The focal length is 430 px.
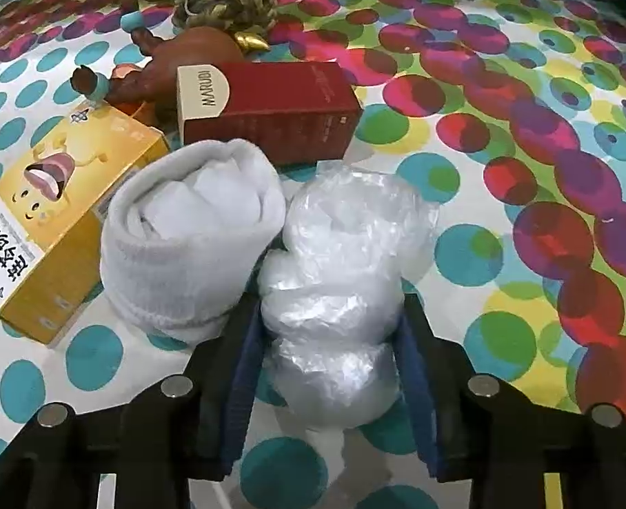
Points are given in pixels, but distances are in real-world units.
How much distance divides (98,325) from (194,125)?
0.076 metres

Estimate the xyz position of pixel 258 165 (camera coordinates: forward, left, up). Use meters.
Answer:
(0.125, 0.016, 0.026)

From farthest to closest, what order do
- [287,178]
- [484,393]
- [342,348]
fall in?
[287,178]
[342,348]
[484,393]

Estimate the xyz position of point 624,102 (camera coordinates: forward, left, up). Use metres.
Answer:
(0.166, -0.163, 0.073)

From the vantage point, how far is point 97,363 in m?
0.127

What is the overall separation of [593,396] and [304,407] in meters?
0.091

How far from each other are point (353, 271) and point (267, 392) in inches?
1.78

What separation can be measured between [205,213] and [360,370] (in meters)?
0.061

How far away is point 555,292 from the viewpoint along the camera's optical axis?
0.418 ft

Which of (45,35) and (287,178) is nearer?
(287,178)

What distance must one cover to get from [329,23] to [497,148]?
0.114m

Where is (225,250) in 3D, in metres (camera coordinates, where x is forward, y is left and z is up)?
(0.107, 0.022, 0.001)

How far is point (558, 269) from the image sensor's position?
13.1 cm

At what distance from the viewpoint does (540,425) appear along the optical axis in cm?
7.2

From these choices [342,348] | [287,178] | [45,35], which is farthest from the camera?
[45,35]

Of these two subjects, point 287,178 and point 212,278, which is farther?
point 287,178

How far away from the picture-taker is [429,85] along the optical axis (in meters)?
0.176

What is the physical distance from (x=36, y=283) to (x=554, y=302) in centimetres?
16.9

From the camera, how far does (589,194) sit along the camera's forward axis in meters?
0.143

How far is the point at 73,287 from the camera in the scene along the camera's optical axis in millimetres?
129

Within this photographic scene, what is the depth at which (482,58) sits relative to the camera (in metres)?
0.184

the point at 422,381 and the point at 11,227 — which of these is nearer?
the point at 422,381

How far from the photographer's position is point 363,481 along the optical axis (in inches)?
4.20
